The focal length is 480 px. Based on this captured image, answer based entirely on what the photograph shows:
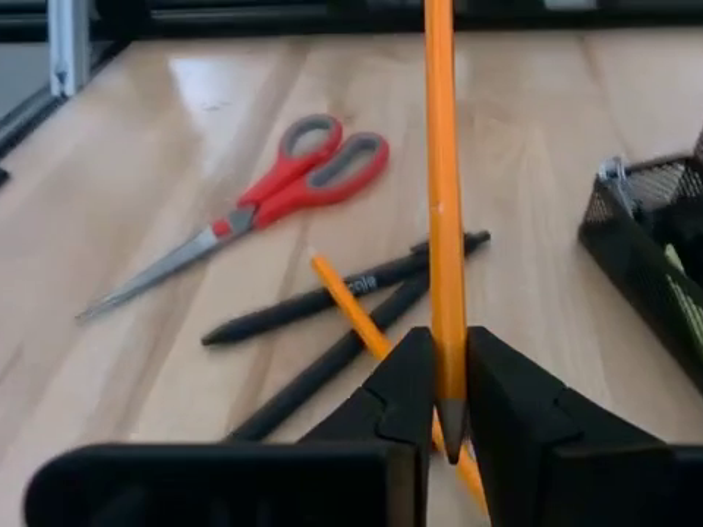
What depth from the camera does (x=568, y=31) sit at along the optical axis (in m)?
0.398

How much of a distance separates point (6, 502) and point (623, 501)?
214 mm

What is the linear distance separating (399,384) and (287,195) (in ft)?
0.689

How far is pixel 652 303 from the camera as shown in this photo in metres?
0.189

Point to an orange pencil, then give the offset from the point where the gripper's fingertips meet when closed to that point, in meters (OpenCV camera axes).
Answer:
(438, 174), offset (-0.002, -0.040, 0.001)

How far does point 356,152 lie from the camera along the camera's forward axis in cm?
30.3

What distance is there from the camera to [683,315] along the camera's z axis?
174 millimetres

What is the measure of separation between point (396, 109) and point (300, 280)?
16.8 centimetres

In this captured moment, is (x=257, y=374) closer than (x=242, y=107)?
Yes

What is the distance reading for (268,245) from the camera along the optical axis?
0.257 metres

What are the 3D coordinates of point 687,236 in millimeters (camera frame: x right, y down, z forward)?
(153, -12, 200)

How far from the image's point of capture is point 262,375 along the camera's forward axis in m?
0.202

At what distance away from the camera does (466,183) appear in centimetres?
27.3

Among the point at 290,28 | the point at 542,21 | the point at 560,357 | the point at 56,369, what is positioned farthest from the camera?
the point at 290,28

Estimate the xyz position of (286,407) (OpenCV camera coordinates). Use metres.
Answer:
(-0.025, 0.056, 0.185)

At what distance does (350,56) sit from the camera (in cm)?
40.9

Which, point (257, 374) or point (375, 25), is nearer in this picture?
point (257, 374)

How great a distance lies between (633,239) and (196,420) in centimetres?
19.6

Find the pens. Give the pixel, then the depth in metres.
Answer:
(353, 278), 0.221 metres
